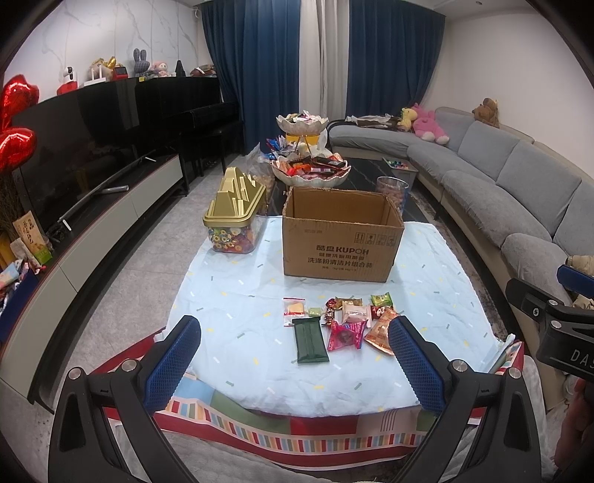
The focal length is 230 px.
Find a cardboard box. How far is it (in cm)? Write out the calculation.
Pixel: (337, 233)
Edges: (282, 230), (401, 238)
Size in pixels = √((401 - 282)² + (238 - 230)²) = 119 px
True size ≈ 22.9 cm
Depth = focal length × true size / size in pixels = 230 × 22.9 / 119 = 44.3 cm
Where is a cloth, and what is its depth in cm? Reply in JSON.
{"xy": [246, 356], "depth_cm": 36.3}
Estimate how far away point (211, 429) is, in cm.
22.8
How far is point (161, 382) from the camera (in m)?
0.066
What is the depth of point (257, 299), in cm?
46.0
